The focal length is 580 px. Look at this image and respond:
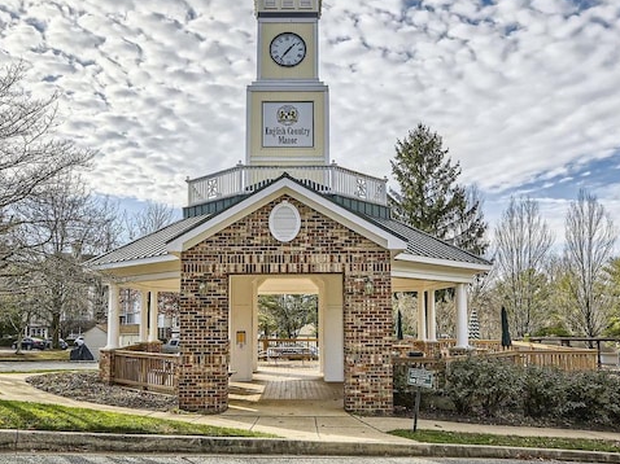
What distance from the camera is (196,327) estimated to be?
1203cm

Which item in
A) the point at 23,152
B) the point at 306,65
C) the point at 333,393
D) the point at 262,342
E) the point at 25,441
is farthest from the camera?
the point at 262,342

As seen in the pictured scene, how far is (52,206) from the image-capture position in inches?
514

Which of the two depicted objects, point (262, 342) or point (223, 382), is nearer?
point (223, 382)

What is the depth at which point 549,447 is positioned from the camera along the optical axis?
9.29 metres

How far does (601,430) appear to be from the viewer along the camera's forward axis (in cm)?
1146

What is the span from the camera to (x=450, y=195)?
38.5 m

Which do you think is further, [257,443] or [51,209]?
[51,209]

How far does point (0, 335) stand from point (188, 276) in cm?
4064

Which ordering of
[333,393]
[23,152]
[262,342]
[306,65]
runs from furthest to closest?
1. [262,342]
2. [306,65]
3. [333,393]
4. [23,152]

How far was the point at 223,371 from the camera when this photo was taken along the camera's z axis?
39.4 ft

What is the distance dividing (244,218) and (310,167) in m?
5.67

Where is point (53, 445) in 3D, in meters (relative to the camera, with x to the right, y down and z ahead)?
(-3.54, 2.96, 8.39)

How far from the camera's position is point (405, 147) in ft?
129

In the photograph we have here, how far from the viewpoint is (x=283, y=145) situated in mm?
18382

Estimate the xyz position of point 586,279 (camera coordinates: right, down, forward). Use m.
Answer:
(15.29, 2.62, 31.45)

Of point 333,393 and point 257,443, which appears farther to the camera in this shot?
point 333,393

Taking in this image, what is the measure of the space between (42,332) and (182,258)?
55.0 meters

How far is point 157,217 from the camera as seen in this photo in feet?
142

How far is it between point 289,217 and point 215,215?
152 centimetres

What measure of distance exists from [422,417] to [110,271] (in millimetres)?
8965

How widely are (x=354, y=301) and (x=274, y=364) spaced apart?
1163 centimetres

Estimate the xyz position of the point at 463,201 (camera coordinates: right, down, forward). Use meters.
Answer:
(10.16, -2.02, 38.00)
